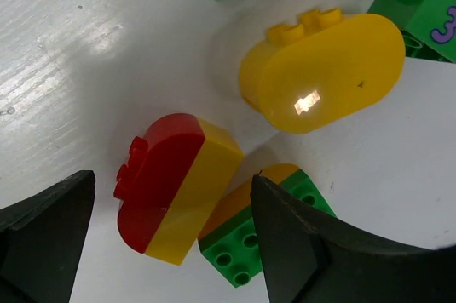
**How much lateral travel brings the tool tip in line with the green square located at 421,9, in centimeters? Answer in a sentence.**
The lateral move that lines the hand up with the green square located at 421,9 is 9.8 centimeters right.

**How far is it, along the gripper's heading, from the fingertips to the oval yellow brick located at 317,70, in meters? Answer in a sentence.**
The remaining forward travel before the fingers are even with the oval yellow brick located at 317,70 is 0.026 meters.

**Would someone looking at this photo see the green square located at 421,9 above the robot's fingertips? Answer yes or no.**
Yes.

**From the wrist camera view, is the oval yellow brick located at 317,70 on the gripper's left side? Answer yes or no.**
No.

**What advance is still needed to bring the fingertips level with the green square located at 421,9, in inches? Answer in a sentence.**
Only counting the approach direction, the green square located at 421,9 is forward of the fingertip plane by 1.6 inches.

